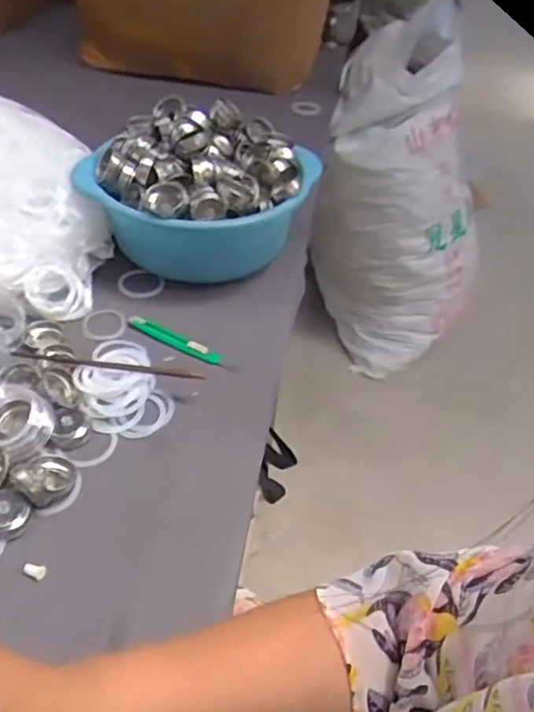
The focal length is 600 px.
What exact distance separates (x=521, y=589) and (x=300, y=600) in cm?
12.6

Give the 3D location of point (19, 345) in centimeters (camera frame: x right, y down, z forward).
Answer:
(-27.6, -1.2, 66.7)

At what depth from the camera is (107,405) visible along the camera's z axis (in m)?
0.609

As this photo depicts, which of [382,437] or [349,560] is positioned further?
[382,437]

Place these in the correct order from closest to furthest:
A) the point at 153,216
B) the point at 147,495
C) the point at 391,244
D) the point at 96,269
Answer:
the point at 147,495, the point at 153,216, the point at 96,269, the point at 391,244

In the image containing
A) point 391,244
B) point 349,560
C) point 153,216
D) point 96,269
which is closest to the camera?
point 153,216

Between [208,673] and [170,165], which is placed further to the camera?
[170,165]

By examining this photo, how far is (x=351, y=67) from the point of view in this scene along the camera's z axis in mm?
1385

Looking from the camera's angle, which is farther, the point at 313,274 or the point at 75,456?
the point at 313,274

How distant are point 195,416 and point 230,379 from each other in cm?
6.1

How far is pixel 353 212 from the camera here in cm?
146.9

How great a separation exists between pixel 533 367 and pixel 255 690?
164.3cm

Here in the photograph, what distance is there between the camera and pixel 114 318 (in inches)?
29.92

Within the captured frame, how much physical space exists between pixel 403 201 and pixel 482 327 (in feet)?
1.720

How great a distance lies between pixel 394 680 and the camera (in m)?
0.333

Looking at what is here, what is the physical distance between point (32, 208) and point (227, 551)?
0.469 meters

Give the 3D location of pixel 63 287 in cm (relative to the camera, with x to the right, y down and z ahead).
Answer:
(-24.5, -8.2, 71.8)

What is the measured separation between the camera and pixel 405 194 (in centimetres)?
141.8

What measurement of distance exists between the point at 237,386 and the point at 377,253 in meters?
1.000

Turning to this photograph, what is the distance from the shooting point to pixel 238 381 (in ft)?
2.137

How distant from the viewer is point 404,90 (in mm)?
1319

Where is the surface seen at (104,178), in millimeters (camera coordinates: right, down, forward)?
(-196, -214, 723)

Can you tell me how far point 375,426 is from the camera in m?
1.597
